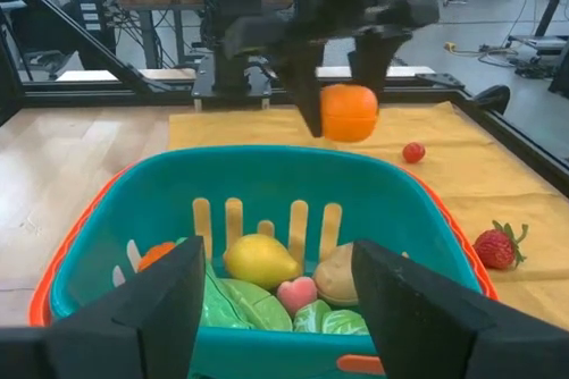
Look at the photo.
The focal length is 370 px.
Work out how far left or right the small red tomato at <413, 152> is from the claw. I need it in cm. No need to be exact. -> The lateral shift required before the jaws line up with the small red tomato at <413, 152> is 19 cm to the right.
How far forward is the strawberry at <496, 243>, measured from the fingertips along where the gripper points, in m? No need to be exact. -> The axial distance from the jaws to the strawberry at <496, 243> is 0.18 m.
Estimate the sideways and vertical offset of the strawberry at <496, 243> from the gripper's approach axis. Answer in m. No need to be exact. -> In the end effector's frame, pointing the fingers straight at the strawberry at <496, 243> calls for a shift of 0.20 m to the right and 0.09 m down.
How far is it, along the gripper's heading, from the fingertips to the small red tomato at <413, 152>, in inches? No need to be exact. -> Looking down the gripper's axis, the fingertips are behind the small red tomato at <413, 152> by 13 in.
